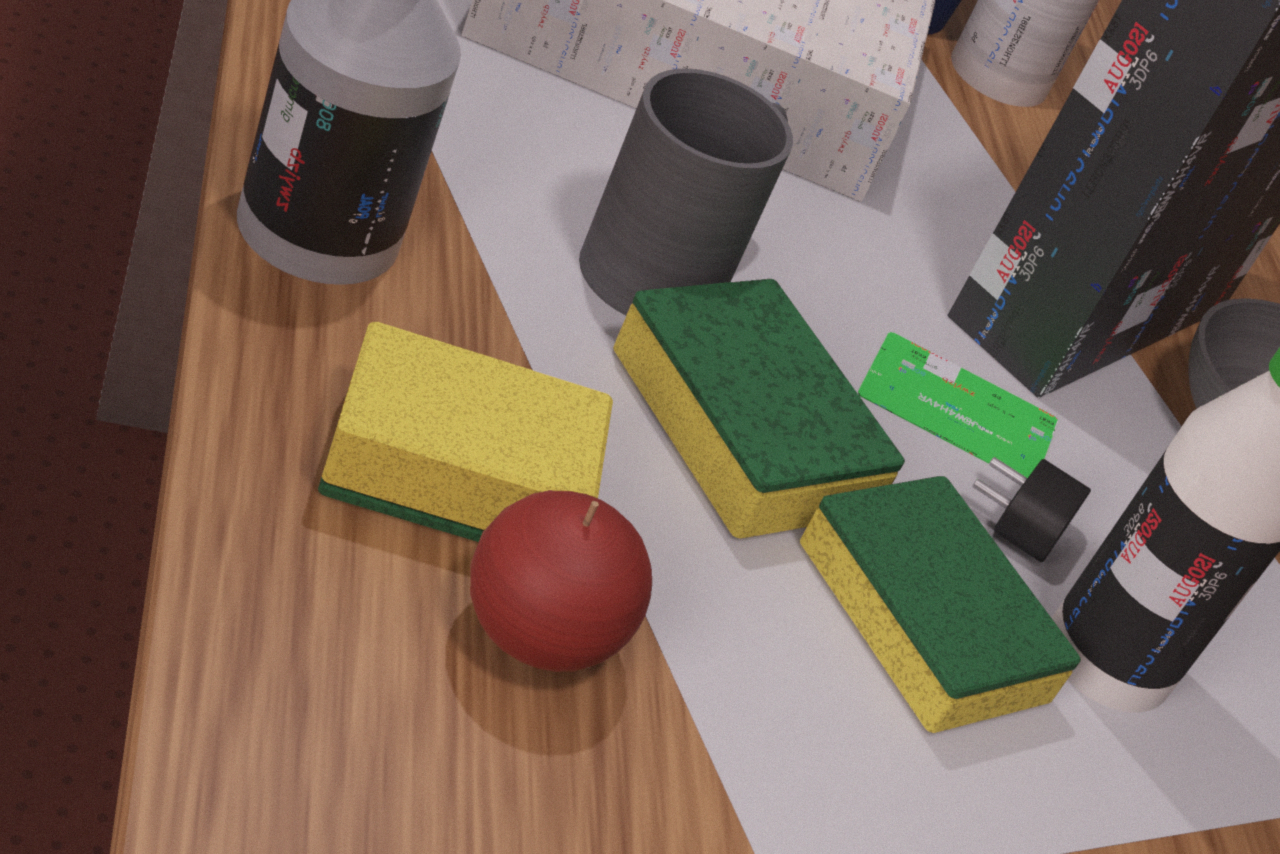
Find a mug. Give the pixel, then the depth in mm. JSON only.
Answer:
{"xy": [682, 190], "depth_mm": 864}

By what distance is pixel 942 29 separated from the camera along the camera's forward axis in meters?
1.19

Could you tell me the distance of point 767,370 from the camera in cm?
85.9

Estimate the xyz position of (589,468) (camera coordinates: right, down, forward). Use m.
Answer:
(-0.019, 0.015, 0.778)

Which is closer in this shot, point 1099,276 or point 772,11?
point 1099,276

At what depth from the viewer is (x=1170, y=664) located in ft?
2.67

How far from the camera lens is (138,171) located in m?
2.00

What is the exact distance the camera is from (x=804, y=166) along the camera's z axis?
1026 mm

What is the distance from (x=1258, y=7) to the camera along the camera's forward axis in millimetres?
830

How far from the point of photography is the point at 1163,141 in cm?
87.7

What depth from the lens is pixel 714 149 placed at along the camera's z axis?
3.026ft

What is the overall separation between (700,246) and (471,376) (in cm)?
13.7

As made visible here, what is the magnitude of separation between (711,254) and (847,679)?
0.645ft

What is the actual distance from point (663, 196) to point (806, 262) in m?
0.13

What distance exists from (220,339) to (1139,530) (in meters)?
0.36

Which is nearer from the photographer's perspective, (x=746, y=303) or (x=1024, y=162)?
(x=746, y=303)

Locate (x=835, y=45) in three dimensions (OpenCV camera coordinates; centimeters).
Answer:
(9.3, -18.1, 100.7)

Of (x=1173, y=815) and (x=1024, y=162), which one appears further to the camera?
(x=1024, y=162)
